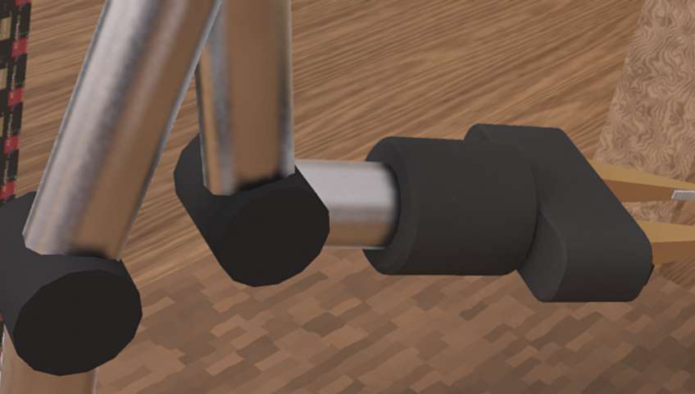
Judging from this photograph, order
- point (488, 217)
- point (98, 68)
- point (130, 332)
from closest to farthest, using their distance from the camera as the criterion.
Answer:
1. point (98, 68)
2. point (130, 332)
3. point (488, 217)

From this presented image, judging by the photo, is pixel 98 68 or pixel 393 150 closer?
pixel 98 68

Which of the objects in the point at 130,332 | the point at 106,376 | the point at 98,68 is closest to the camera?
the point at 98,68

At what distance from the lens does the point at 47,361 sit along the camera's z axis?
2.021 ft

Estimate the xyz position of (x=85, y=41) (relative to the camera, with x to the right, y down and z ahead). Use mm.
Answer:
(-524, -311, 2900)

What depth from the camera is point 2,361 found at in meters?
0.646

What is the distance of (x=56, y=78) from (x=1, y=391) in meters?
2.157

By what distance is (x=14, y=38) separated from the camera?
5.818 ft

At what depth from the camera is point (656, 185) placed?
2.650ft

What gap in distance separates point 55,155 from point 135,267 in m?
1.711

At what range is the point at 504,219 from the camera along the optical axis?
0.713 meters

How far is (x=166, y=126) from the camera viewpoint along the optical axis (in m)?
0.591

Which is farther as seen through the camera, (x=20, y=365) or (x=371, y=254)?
(x=371, y=254)

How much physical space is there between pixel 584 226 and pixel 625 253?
0.024m

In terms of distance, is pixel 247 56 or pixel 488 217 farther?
pixel 488 217

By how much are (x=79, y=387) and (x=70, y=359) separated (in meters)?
0.030

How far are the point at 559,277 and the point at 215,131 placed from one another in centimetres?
18.8

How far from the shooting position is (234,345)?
0.891m

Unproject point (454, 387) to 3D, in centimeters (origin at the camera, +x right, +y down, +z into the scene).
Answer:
(6.6, 11.8, 89.8)

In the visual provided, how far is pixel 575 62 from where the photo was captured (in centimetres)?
326.5

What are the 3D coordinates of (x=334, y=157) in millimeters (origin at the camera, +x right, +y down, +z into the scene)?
(-24, -74, 2702)

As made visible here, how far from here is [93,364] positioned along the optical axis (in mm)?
628

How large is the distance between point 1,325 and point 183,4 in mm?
1542
